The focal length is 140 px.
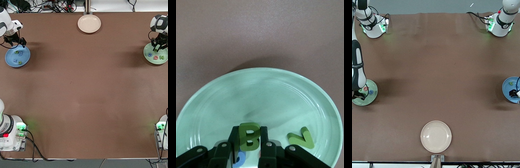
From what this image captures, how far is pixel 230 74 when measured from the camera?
130mm

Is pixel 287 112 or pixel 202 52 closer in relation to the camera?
pixel 202 52

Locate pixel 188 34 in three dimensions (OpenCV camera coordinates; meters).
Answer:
(-0.076, -0.053, 0.142)

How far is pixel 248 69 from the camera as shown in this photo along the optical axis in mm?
130

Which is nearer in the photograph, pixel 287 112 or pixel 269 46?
pixel 269 46

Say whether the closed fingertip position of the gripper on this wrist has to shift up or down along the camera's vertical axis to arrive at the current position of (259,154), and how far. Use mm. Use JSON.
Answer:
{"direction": "down", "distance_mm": 38}

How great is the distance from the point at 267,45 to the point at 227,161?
0.383 ft

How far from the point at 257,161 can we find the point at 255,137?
6.7 centimetres

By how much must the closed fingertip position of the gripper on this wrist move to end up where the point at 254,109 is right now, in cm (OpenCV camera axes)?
(0.6, -2.9, 0.5)

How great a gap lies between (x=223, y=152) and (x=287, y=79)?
0.306ft

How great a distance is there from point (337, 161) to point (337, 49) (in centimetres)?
16.8

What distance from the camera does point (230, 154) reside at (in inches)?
4.21

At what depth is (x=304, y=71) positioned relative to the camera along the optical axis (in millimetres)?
162

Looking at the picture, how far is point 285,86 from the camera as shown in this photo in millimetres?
159

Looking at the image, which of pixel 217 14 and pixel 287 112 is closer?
pixel 217 14

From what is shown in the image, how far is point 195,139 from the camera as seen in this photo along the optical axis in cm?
16.8

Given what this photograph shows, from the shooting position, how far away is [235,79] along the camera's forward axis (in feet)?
0.478

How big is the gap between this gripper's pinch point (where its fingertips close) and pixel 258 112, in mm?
27

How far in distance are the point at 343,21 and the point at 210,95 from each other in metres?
0.168

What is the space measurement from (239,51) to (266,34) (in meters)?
0.034

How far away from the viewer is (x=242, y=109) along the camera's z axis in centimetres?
16.7

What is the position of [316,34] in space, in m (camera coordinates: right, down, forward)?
(0.063, -0.056, 0.151)

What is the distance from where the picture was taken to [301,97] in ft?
0.540

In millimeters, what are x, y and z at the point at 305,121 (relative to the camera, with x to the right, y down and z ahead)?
(59, 49, 176)

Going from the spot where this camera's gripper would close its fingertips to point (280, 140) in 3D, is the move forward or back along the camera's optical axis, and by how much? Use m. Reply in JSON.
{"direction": "forward", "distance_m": 0.020}
